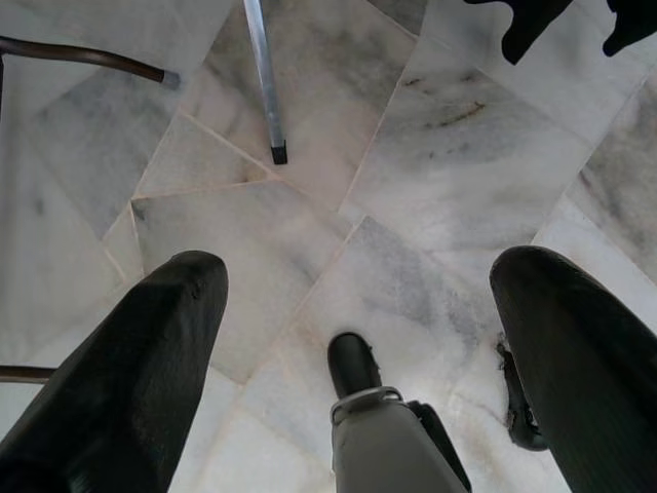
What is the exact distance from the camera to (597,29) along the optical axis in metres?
0.710

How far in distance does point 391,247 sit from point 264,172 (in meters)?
0.235

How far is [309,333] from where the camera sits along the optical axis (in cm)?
64.2

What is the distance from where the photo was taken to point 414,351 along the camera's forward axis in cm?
64.5

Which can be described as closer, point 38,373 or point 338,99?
point 38,373

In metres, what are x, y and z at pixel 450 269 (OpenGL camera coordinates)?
(0.186, -0.036, -0.659)

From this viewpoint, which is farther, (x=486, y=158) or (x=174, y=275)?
(x=486, y=158)

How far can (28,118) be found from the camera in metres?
0.666

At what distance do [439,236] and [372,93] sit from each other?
0.258m

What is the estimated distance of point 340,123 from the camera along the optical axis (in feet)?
2.213

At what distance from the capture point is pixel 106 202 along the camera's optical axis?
657mm

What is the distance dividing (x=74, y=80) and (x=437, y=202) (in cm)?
62.2

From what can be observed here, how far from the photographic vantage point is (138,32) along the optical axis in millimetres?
681

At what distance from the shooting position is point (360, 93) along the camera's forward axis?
68.0 centimetres

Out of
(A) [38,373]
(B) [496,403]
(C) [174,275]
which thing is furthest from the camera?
(B) [496,403]

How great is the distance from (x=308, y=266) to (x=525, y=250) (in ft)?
1.846

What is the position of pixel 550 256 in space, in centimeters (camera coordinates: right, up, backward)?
(4.7, -0.2, -9.0)

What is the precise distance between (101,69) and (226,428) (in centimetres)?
60.6

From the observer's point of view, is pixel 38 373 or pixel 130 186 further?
pixel 130 186

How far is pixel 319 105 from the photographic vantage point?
67.6cm

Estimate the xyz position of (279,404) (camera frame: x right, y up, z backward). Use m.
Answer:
(-0.080, -0.239, -0.631)

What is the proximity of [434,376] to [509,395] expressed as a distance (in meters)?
0.121

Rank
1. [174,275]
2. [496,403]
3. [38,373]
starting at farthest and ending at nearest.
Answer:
1. [496,403]
2. [38,373]
3. [174,275]
